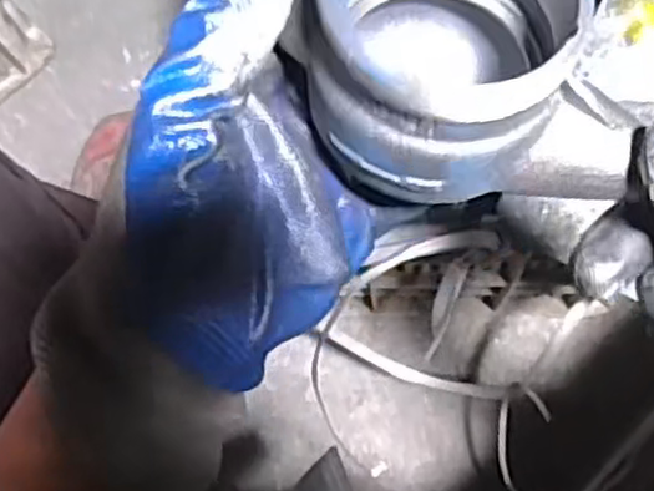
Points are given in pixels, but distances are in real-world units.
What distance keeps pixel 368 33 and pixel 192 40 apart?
8.2cm

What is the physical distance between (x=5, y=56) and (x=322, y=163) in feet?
2.035

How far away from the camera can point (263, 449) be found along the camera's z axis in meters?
0.782

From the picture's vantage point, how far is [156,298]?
0.261 metres

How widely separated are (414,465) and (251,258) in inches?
21.31

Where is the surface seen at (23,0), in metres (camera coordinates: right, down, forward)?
(-0.302, -0.245, 0.896)

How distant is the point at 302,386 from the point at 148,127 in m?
0.560

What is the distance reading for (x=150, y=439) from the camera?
264 millimetres

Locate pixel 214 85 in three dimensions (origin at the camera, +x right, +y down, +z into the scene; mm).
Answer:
(-32, -47, 261)

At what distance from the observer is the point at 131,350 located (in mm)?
259

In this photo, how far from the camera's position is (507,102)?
0.254 meters

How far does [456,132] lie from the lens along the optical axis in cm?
25.5

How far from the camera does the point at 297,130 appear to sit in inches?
11.96

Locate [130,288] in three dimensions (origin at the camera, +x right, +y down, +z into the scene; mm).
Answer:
(-55, 12, 257)

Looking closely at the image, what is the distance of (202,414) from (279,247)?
5.5cm

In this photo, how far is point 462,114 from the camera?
0.831 ft

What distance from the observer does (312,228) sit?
294 millimetres
